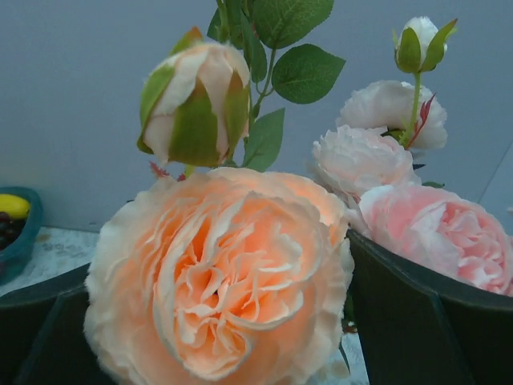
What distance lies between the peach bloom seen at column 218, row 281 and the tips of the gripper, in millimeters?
71 millimeters

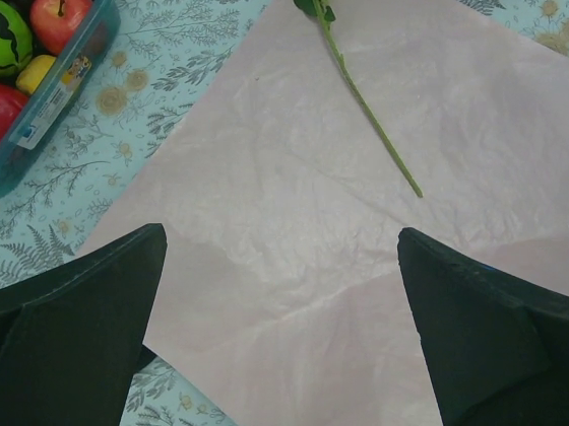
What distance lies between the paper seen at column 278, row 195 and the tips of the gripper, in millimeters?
308 millimeters

